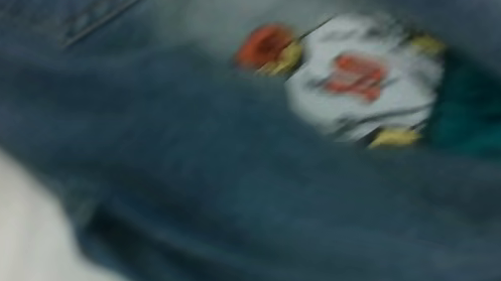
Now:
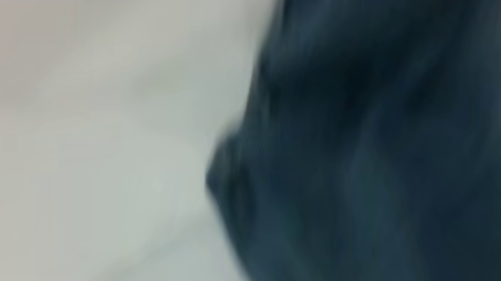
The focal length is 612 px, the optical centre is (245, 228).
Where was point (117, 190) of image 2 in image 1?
out of view
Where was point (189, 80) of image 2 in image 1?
out of view
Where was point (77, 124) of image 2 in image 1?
out of view
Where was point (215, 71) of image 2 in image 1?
out of view
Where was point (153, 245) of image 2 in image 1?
out of view
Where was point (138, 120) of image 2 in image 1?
out of view
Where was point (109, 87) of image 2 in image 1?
out of view
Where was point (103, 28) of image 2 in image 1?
out of view
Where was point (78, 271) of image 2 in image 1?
out of view
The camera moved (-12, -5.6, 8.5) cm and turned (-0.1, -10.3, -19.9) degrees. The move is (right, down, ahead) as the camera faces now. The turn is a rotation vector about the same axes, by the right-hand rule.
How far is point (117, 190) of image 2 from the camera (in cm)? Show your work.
Match in image 1: out of view, so can't triangulate
Depth ≈ 28.4 cm
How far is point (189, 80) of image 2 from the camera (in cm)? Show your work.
Match in image 1: out of view, so can't triangulate
Depth ≈ 28.7 cm
